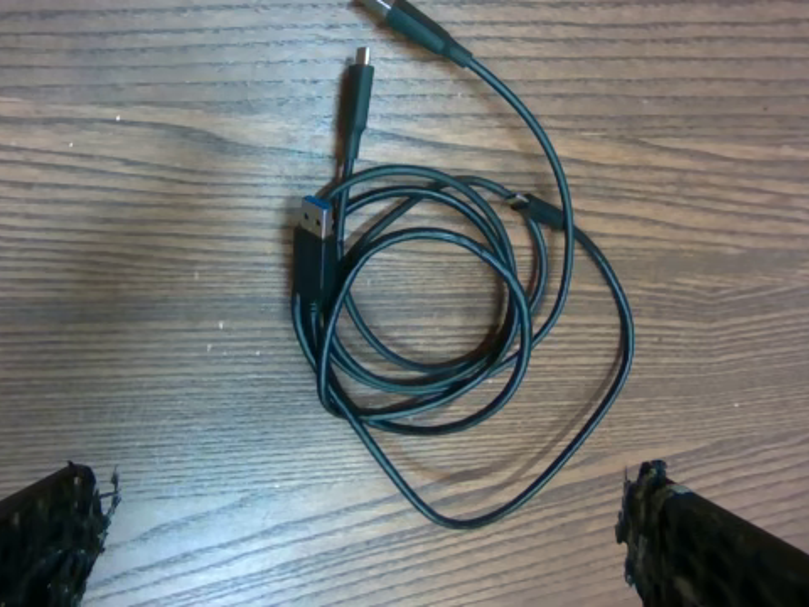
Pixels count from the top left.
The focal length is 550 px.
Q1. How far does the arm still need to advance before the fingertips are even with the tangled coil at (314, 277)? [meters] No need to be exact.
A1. 0.12 metres

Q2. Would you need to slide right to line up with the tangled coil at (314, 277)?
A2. No

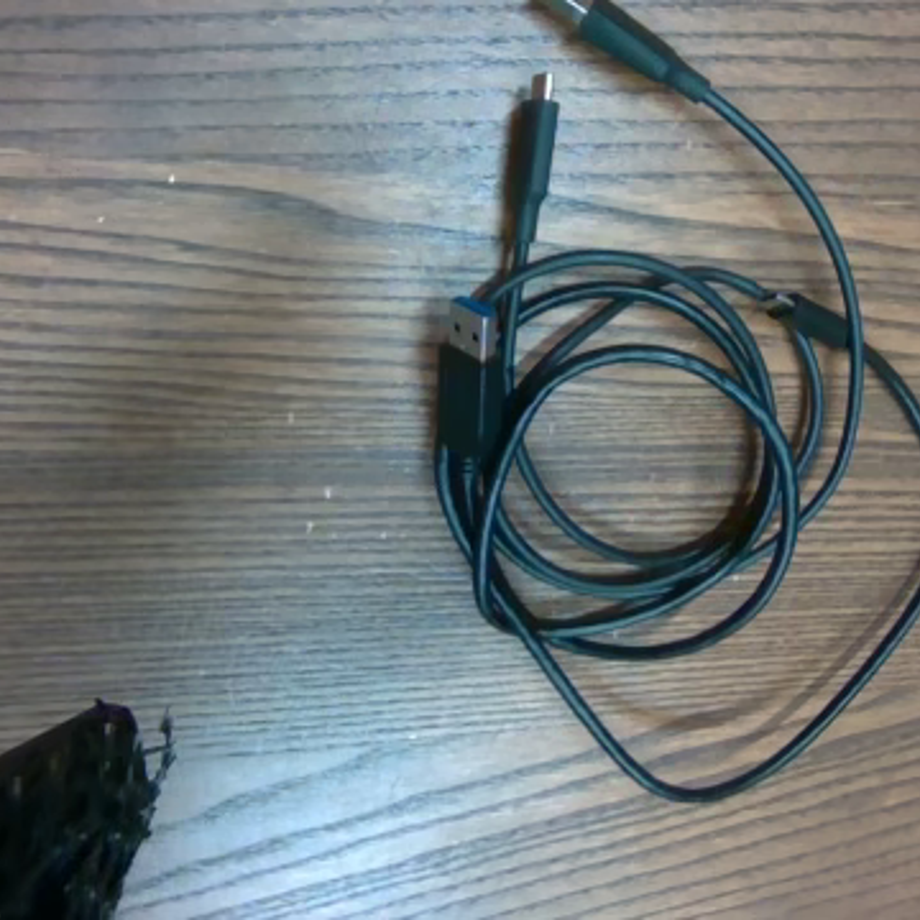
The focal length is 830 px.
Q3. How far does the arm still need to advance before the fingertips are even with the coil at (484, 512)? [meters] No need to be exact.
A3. 0.12 metres

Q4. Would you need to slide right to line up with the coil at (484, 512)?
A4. No

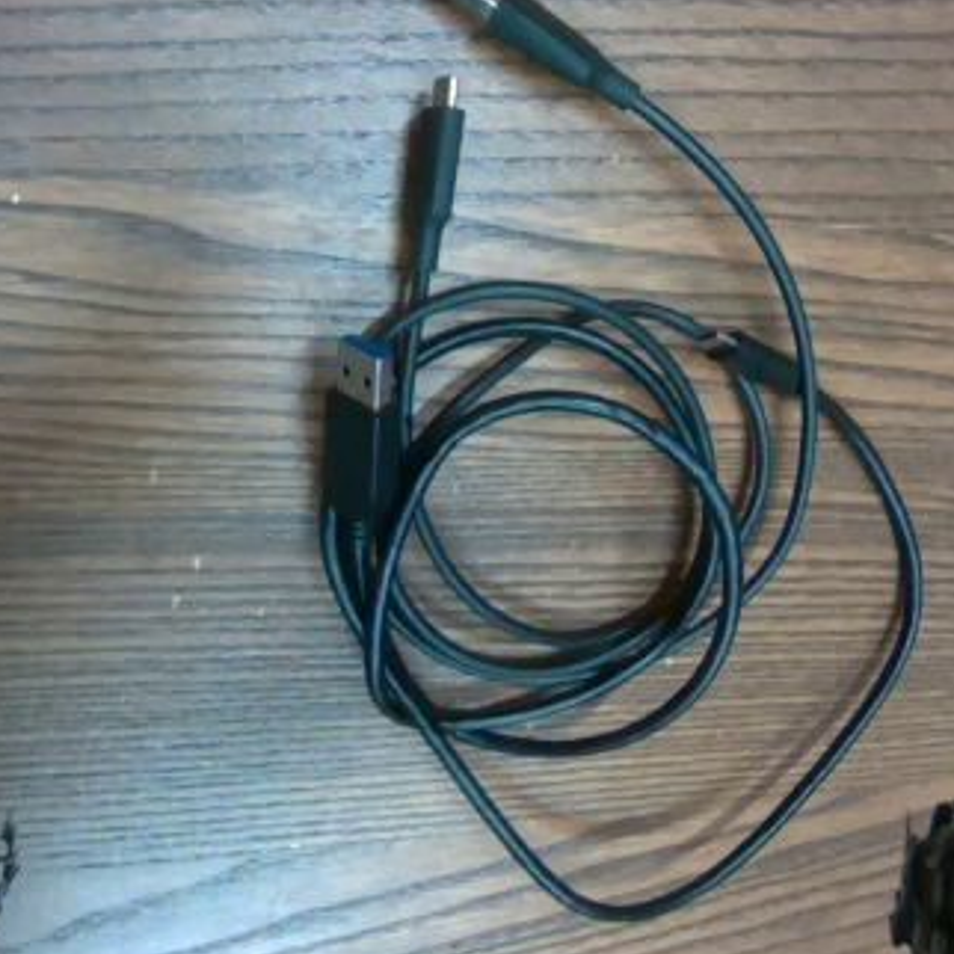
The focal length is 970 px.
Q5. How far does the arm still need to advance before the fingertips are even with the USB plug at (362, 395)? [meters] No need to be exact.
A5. 0.12 metres

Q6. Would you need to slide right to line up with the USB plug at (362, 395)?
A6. No

